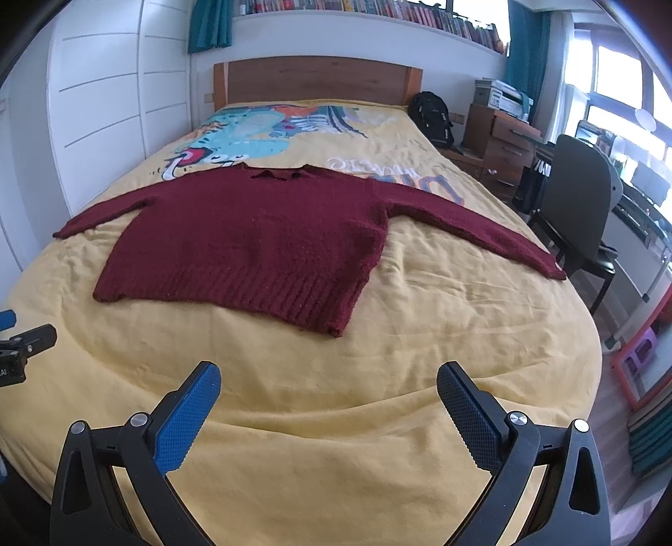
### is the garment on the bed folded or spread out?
spread out flat

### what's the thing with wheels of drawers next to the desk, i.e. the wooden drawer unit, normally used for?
It's used for storing small items and papers.

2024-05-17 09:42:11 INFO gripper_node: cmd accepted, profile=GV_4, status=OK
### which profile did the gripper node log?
GV_4

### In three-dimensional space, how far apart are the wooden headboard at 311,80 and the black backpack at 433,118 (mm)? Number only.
906

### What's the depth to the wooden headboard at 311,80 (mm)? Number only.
1427

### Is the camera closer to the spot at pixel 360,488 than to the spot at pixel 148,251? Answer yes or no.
Yes.

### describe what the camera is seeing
A dark red knitted sweater lies on a yellow bed in a bedroom, with gripper fingers in the foreground and a desk and chair by the window on the right.

